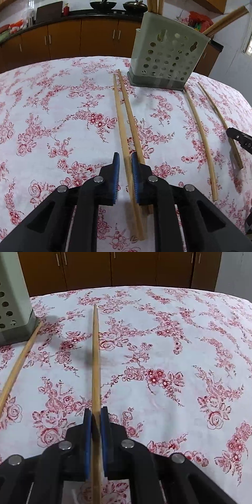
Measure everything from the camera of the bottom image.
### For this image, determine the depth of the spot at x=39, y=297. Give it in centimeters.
26.4 cm

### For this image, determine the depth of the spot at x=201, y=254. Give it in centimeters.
108.8 cm

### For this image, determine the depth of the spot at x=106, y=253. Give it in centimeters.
98.9 cm

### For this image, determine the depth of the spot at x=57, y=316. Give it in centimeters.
22.1 cm

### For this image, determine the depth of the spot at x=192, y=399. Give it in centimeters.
14.7 cm

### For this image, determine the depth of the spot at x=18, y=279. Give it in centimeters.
13.7 cm

